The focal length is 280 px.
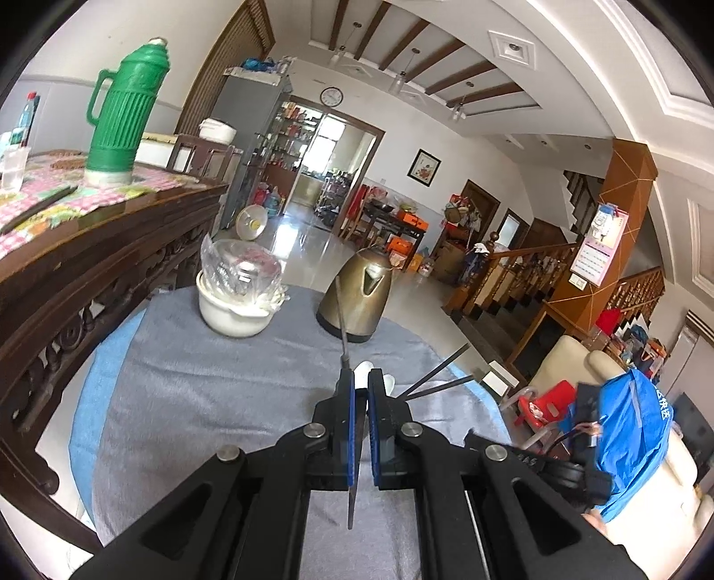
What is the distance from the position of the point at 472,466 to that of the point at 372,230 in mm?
4511

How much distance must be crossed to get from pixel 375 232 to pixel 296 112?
2466 millimetres

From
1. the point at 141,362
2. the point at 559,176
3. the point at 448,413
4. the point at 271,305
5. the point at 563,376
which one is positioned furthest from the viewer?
the point at 559,176

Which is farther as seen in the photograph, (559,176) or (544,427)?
(559,176)

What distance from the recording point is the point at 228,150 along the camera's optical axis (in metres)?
1.235

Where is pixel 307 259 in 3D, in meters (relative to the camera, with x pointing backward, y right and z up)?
(-2.919, -0.538, 0.514)

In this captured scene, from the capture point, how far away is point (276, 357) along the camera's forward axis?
1.636 ft

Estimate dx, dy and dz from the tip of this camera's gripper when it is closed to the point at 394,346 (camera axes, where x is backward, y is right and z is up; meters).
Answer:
(-0.609, 0.104, -0.074)

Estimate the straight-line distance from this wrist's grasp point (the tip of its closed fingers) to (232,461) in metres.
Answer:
0.077

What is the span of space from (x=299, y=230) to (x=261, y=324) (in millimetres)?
3520

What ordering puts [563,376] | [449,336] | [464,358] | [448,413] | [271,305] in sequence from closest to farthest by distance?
1. [271,305]
2. [448,413]
3. [563,376]
4. [464,358]
5. [449,336]

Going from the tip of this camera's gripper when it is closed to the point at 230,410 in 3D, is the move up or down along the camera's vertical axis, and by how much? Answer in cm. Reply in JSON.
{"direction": "down", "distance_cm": 11.6}

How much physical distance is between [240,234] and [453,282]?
3.794m

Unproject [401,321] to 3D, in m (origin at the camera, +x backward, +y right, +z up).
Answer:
(-2.549, 0.424, -0.139)

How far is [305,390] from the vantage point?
0.459m

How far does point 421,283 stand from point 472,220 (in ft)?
6.445

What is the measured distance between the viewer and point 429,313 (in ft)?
10.206

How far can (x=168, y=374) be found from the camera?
1.106 ft

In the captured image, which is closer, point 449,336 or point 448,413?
point 448,413

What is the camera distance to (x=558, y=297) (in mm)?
1894

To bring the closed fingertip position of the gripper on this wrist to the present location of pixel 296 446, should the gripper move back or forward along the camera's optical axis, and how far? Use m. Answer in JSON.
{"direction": "back", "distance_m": 0.060}

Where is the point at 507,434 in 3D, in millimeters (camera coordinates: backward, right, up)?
(-542, 367, -311)

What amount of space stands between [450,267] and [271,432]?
4877 millimetres

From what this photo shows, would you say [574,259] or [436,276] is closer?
[574,259]

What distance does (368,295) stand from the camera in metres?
0.622

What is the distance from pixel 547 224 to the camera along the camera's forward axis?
4.507 m

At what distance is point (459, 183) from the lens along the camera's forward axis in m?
4.460
